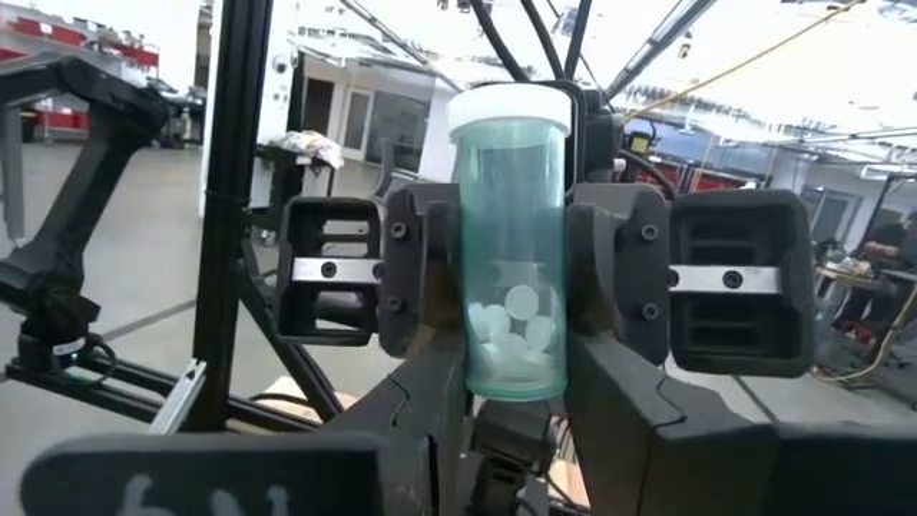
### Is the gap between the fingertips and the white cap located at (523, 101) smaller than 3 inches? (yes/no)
Yes

